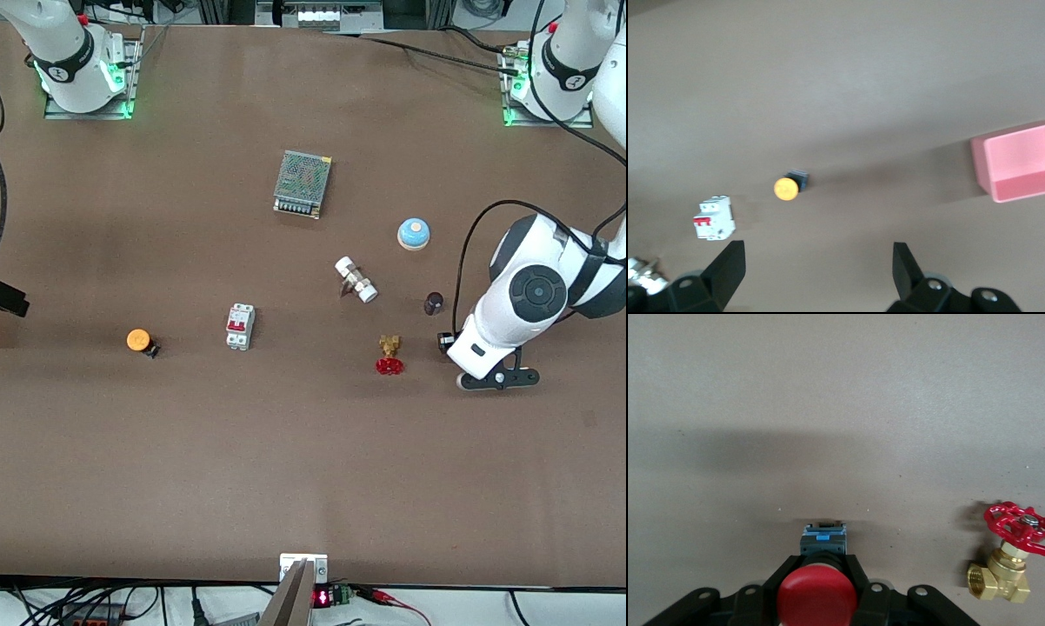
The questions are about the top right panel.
Where does the yellow button near (786, 189) sit laterally compared with the fingertips? Reply in plain English. Seen from the wrist camera, the yellow button near (786, 189) is offset from the fingertips by 73 mm left.
200 mm forward along the gripper axis — would that still leave it short of the yellow button near (786, 189)? Yes
